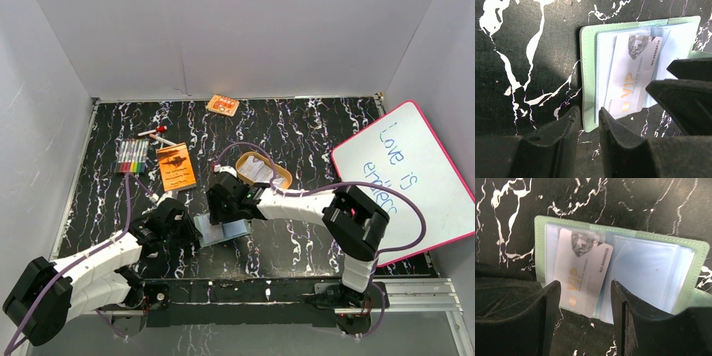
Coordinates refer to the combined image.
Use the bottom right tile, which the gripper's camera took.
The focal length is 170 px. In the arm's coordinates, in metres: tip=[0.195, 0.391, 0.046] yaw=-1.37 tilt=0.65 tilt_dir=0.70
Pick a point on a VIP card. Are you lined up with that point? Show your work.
VIP card: at (582, 272)
Going straight down, the gripper lands at: (592, 276)
Error right in the picture ≈ -0.011 m
Error up in the picture ≈ 0.003 m
Picture right, in the arm's axes = (cos(yaw), sin(yaw)) = (cos(-1.37), sin(-1.37)) = (0.199, -0.980)
Picture up, in the arm's axes = (-sin(yaw), cos(yaw)) = (0.980, 0.199)
Move = error right * picture right + error up * picture up = -0.011 * (0.199, -0.980) + 0.003 * (0.980, 0.199) = (0.001, 0.011) m
New position = tip + move = (0.195, 0.391) + (0.001, 0.011) = (0.196, 0.402) m
Length of the move = sqrt(0.001^2 + 0.011^2) = 0.011 m
Lined up (within 0.02 m)? 0.011 < 0.02, so yes
